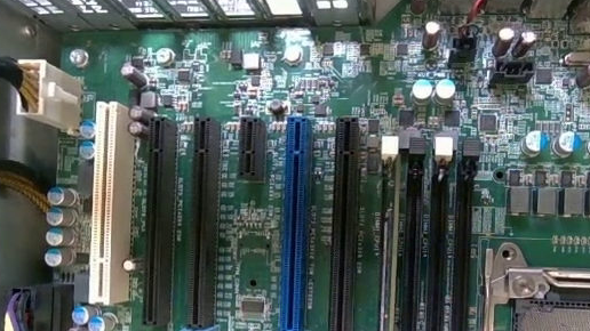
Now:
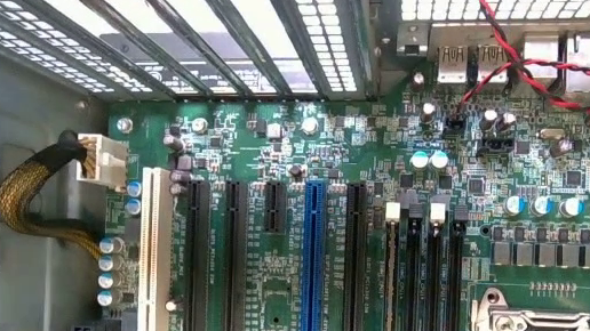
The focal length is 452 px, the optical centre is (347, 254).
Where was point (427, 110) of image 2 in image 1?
[430, 29]
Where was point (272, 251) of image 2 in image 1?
[249, 202]
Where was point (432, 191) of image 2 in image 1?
[437, 128]
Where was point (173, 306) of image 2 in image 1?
[131, 265]
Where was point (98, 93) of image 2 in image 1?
[45, 15]
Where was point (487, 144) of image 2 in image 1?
[502, 69]
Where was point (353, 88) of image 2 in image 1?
[344, 4]
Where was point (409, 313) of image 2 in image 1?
[410, 273]
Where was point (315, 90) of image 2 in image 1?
[299, 12]
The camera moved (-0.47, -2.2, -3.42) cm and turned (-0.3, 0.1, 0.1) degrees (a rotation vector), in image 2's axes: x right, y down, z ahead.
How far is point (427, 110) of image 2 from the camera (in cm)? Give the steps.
Same point in image 1: (430, 29)
Lens distortion: small
Corrected for the turn = (430, 29) rotated by (0.3, -0.1, -0.1) degrees = (429, 26)
Disparity in y = 26 - 110 = -84 px
Pixels from centre = 26 - 254 = -228 px
Depth = (focal length * move down - pixels from centre * move ahead) / disparity = (452 * (-2.2) - (-228) * (-3.42)) / (-84) = (-994.4 - 779.76) / (-84) = -1774.16 / (-84) = 21.1 cm
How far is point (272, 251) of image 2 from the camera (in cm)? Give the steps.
Same point in image 1: (249, 202)
Lens distortion: small
Corrected for the turn = (249, 202) rotated by (0.3, -0.1, -0.1) degrees = (248, 200)
Disparity in y = 200 - 251 = -51 px
Pixels from centre = 200 - 254 = -54 px
Depth = (focal length * move down - pixels from centre * move ahead) / disparity = (452 * (-2.2) - (-54) * (-3.42)) / (-51) = (-994.4 - 184.68) / (-51) = -1179.08 / (-51) = 23.1 cm
